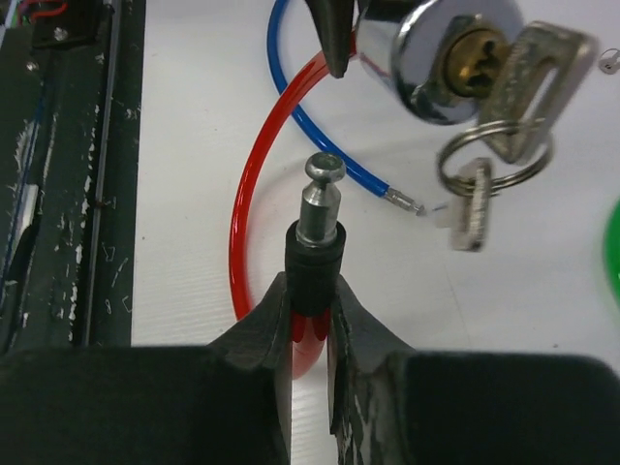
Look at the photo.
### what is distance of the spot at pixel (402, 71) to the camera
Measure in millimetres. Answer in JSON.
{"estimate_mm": 72}

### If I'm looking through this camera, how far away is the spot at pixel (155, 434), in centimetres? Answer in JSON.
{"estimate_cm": 3.1}

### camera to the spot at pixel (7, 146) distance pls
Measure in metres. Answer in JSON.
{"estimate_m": 0.363}

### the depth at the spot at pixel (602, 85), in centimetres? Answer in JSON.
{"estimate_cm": 35.0}

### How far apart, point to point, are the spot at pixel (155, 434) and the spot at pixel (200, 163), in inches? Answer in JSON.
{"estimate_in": 13.2}

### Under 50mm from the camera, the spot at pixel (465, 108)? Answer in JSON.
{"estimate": false}

